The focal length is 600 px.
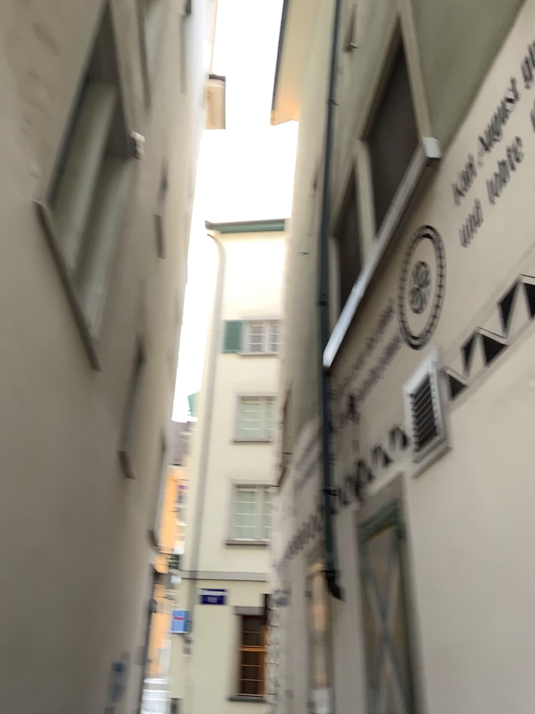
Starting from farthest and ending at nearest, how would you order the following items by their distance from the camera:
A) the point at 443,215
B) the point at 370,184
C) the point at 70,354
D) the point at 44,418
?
the point at 370,184 > the point at 70,354 > the point at 44,418 > the point at 443,215

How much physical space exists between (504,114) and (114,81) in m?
3.27

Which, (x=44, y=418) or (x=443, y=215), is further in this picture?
(x=44, y=418)

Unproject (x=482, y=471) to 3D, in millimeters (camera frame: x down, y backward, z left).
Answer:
(476, -2453, -875)

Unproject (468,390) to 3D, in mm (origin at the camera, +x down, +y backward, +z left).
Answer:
(156, -2639, -880)

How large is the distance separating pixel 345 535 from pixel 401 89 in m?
3.29

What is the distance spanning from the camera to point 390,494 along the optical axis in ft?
12.1

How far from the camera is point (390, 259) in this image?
152 inches

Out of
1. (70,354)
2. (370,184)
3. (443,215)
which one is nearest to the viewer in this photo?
(443,215)

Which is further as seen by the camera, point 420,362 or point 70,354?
point 70,354

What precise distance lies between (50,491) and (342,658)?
2580 mm

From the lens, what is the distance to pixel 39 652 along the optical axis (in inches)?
142

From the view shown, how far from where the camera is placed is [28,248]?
282cm

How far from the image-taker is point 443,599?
2754 mm

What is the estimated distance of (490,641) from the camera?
2.28m

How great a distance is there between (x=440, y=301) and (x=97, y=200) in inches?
120

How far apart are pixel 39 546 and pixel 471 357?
2637 mm

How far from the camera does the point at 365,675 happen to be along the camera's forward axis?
4.02 metres

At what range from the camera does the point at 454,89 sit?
299 cm

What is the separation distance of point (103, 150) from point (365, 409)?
2924 millimetres

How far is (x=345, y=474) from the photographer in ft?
16.2

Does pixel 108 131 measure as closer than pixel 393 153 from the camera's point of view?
No

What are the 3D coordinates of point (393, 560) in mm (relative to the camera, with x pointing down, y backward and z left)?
(1224, -3566, -741)
